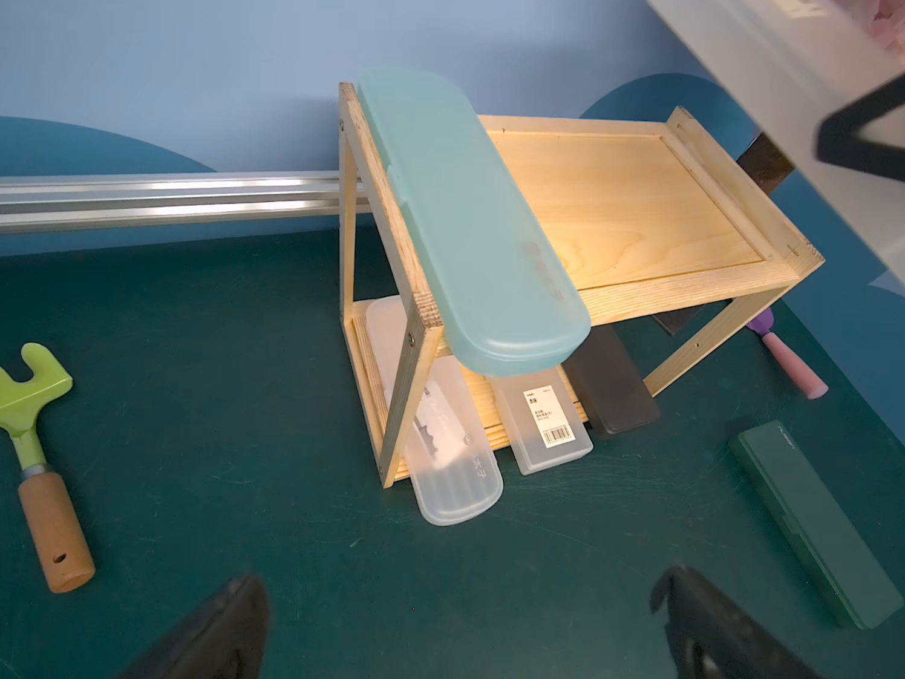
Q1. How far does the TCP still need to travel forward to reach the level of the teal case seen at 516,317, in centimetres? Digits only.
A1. 10.3

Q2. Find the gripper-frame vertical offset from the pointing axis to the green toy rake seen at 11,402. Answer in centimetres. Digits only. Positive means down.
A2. 8.7

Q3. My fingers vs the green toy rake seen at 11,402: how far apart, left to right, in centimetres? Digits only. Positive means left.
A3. 33.9

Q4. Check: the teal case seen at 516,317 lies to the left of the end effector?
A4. no

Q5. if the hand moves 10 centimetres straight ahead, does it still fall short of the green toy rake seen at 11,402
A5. yes

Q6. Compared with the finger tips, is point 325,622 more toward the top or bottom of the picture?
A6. bottom

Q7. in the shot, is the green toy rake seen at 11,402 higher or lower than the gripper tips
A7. higher

